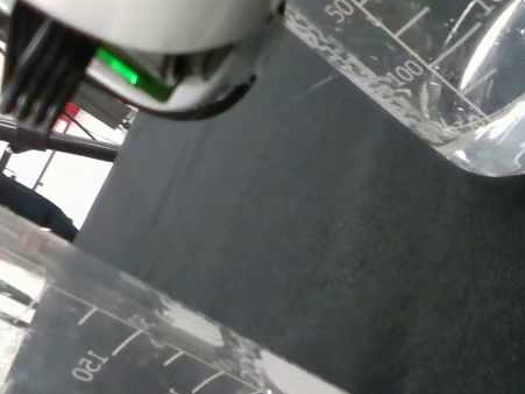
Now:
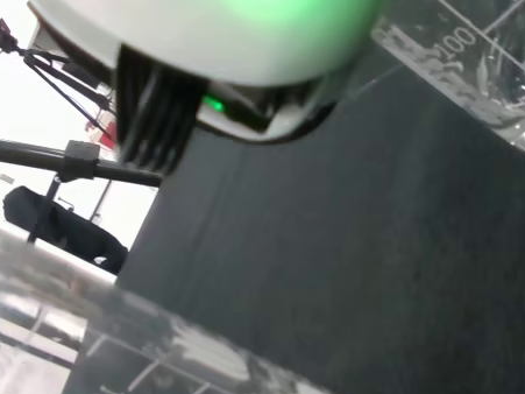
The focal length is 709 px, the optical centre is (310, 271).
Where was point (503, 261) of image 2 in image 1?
[435, 254]
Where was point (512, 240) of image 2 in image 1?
[444, 237]
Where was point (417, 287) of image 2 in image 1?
[362, 273]
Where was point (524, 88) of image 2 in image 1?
[461, 112]
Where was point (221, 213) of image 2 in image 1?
[179, 194]
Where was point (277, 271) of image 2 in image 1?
[234, 252]
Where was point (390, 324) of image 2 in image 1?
[337, 305]
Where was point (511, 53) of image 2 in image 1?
[449, 81]
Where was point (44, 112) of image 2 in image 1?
out of view
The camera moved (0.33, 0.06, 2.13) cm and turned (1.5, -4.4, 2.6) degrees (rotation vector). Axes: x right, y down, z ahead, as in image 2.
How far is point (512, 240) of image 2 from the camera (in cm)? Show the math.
Same point in image 1: (444, 237)
Lens distortion: small
Without the rotation = (444, 237) rotated by (-1.5, 4.4, -2.6) degrees = (500, 248)
Parallax in x = 500 − 512 = -12 px
Pixels from centre = 500 − 310 = 190 px
Depth = (focal length × move right − pixels from centre × move ahead) ÷ parallax = (709 × 0.33 − 190 × 2.13) ÷ (-12) = (233.97 − 404.7) ÷ (-12) = -170.73 ÷ (-12) = 14.2 cm
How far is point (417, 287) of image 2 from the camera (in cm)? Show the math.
Same point in image 1: (362, 273)
Lens distortion: small
Without the rotation = (362, 273) rotated by (-1.5, 4.4, -2.6) degrees = (418, 288)
Parallax in x = 418 − 417 = 1 px, too small to triangulate
Estimated depth ≈ 16.8 cm
